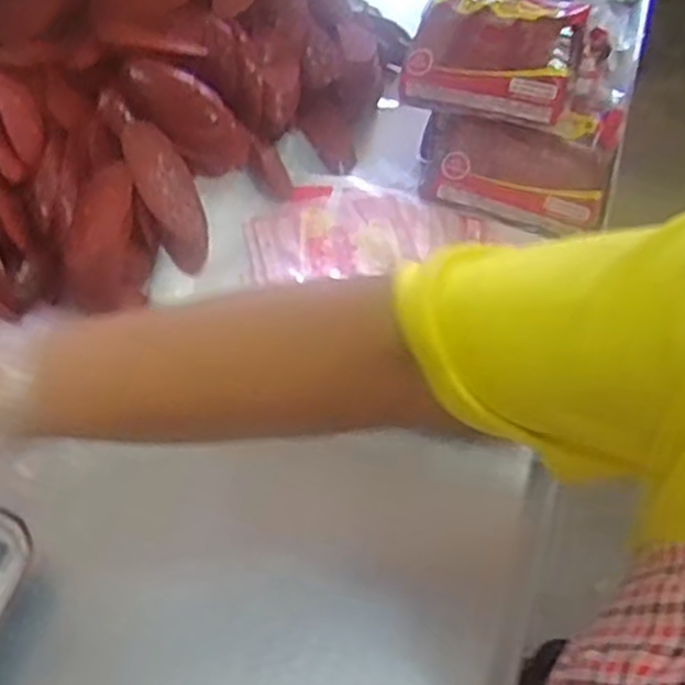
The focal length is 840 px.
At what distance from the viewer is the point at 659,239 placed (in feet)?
0.963

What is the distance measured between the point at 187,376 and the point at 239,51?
380mm

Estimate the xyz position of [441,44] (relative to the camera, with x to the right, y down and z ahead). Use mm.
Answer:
(78, -235, 660)

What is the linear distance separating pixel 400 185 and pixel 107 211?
0.774 ft

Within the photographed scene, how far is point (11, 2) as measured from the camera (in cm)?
62.4

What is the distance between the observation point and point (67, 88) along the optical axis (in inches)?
24.64

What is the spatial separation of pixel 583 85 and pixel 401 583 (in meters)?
0.411

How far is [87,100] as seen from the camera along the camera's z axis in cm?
63.0

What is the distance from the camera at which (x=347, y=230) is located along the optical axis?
626mm

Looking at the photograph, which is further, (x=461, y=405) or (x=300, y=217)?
(x=300, y=217)

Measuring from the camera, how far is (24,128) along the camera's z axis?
0.574m

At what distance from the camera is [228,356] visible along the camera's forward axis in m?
0.344

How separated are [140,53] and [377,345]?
0.372m

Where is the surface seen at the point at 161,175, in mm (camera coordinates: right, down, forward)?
(-129, -119, 591)

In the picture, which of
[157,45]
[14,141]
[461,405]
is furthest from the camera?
[157,45]

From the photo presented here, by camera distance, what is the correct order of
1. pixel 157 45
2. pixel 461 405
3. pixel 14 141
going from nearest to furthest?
pixel 461 405 < pixel 14 141 < pixel 157 45

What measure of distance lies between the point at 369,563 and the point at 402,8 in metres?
0.728

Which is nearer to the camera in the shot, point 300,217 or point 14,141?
point 14,141

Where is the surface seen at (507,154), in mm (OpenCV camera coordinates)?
(132, -151, 675)

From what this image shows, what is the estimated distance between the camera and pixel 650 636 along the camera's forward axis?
0.287 m

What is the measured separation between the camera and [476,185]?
0.666m

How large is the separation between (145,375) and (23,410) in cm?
4.8

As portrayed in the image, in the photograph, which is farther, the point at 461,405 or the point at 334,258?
the point at 334,258
